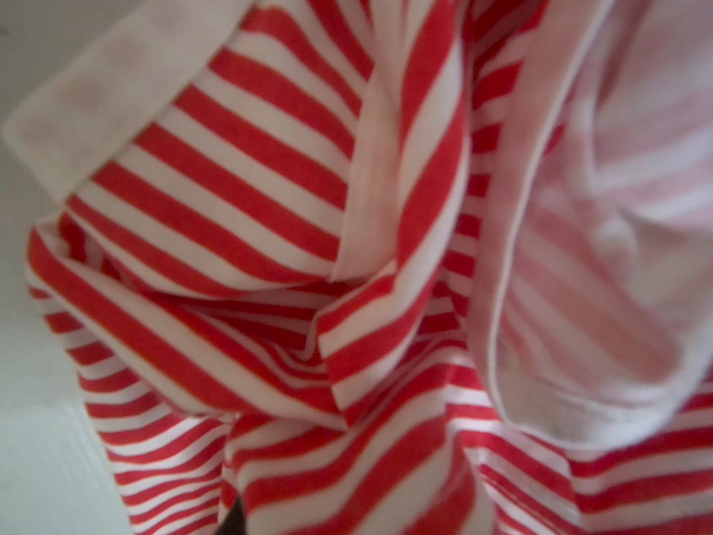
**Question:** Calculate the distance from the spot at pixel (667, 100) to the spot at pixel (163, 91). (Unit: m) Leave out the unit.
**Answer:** 0.092

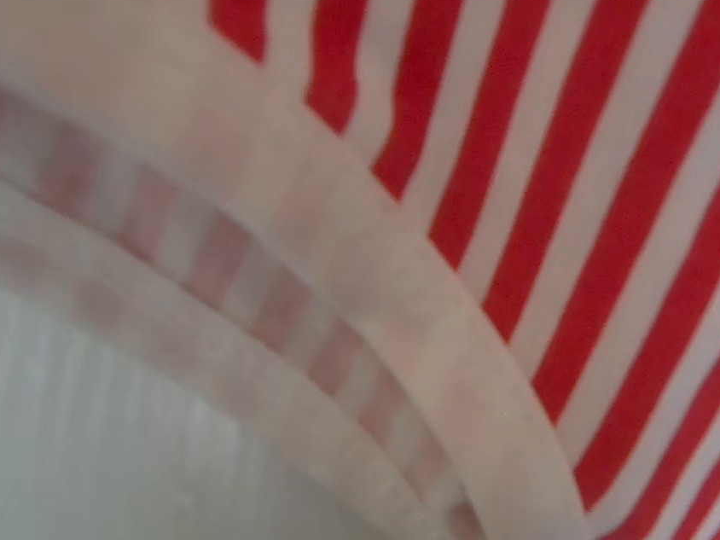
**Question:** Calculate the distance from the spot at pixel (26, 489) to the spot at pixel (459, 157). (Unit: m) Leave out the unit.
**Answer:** 0.075

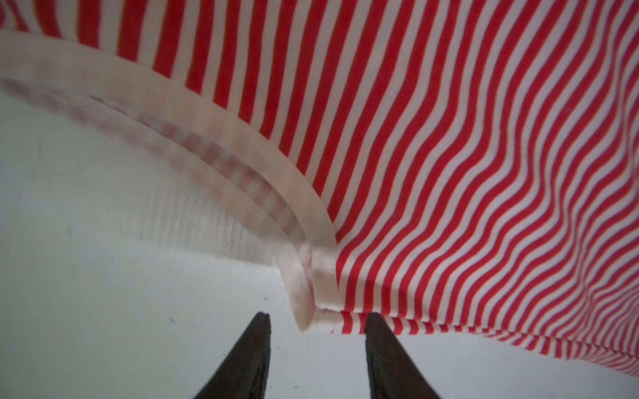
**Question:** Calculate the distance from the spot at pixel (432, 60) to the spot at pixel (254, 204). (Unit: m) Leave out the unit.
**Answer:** 0.098

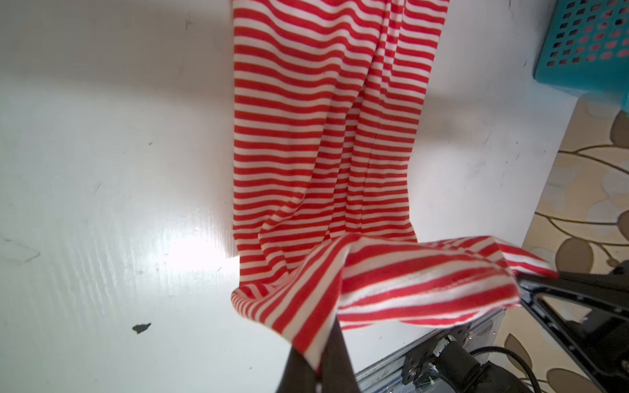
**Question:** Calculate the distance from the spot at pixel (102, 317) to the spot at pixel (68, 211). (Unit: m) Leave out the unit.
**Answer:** 0.079

